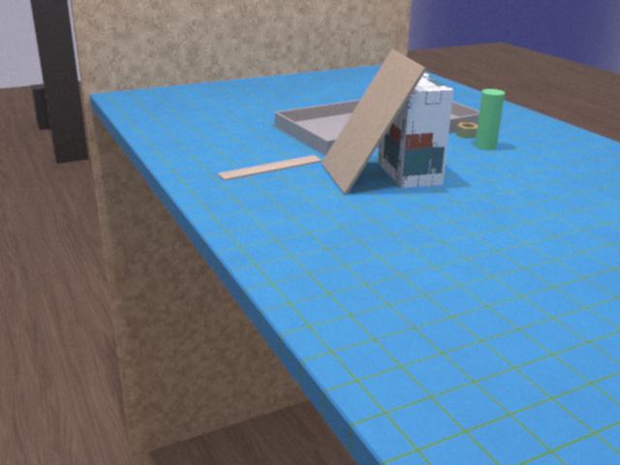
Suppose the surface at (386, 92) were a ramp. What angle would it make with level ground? Around 59°
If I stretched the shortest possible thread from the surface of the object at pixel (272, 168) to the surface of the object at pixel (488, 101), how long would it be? Around 10.1 in
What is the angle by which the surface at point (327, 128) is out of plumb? Around 90°
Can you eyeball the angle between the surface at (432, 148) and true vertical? Around 0°
